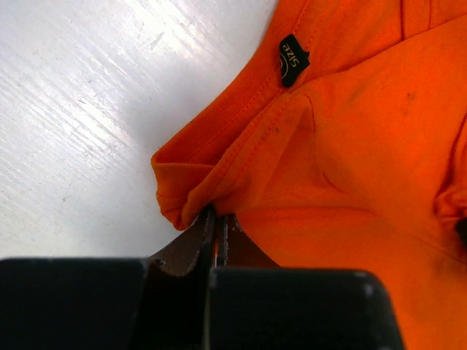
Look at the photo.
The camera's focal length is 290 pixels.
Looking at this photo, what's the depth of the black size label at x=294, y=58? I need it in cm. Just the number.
13.4
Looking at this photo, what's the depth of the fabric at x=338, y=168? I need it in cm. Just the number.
15.8
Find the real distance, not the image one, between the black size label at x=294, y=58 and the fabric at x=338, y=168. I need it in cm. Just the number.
6.4
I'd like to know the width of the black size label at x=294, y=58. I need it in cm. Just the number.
1.3
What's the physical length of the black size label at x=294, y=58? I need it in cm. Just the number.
2.1
